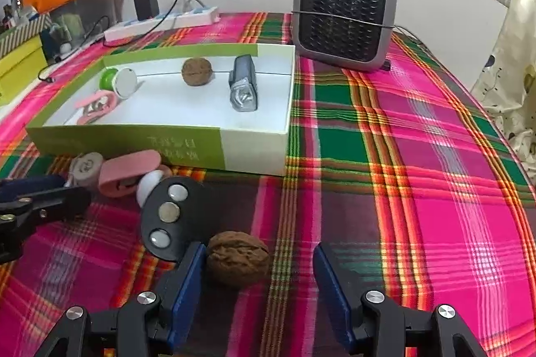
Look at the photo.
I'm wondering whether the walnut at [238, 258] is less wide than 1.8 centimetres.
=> No.
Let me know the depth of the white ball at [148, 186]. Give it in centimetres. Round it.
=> About 13 centimetres.
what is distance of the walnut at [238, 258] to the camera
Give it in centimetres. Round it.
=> About 10 centimetres.
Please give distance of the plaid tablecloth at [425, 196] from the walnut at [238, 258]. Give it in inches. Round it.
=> About 5 inches.
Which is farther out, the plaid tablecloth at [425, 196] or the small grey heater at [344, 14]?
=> The small grey heater.
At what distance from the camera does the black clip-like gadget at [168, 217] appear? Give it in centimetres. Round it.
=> About 12 centimetres.
